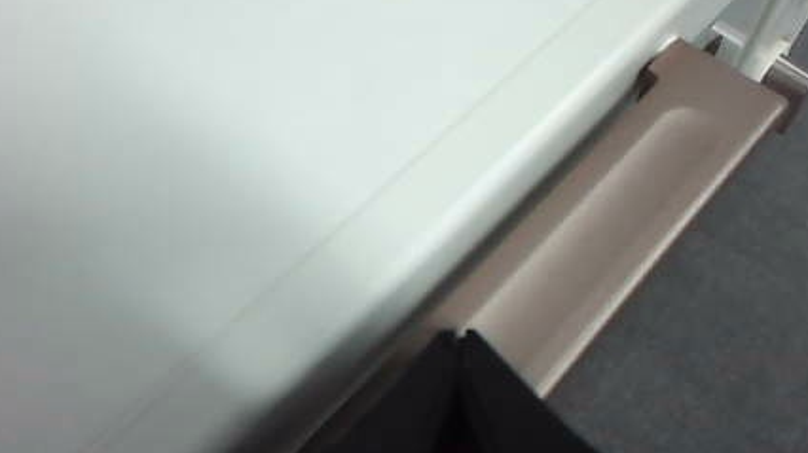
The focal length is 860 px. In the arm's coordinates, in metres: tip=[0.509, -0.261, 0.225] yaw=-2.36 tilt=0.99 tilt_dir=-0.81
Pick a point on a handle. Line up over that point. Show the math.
Handle: pixel (613, 224)
Where the gripper would land: (463, 398)
Offset right in the picture: about 0.028 m
Offset up in the picture: about 0.037 m
Picture right, in the arm's axes = (cos(yaw), sin(yaw)) = (cos(-2.36), sin(-2.36)) = (-0.710, -0.704)
Picture up, in the arm's axes = (-sin(yaw), cos(yaw)) = (0.704, -0.710)
Move = offset right * picture right + offset up * picture up = 0.028 * (-0.710, -0.704) + 0.037 * (0.704, -0.710) = (0.006, -0.046) m
Target = tip + move = (0.509, -0.261) + (0.006, -0.046) = (0.515, -0.307) m
Length of the move = sqrt(0.006^2 + (-0.046)^2) = 0.046 m
Lined up before moving (within 0.02 m)? 0.046 >= 0.02, so no
